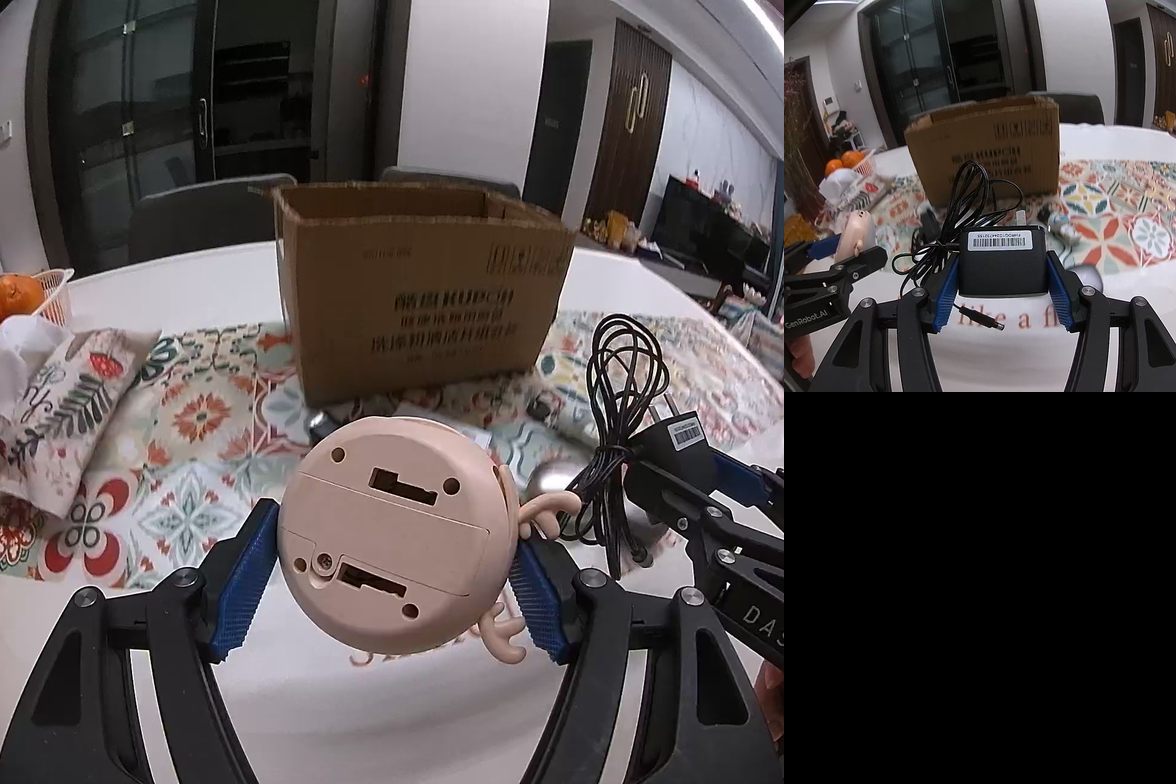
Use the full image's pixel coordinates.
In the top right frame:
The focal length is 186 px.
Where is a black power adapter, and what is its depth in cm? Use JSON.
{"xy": [1002, 265], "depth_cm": 9.8}
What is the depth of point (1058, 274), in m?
0.088
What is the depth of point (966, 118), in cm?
22.2
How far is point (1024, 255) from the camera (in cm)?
10.0
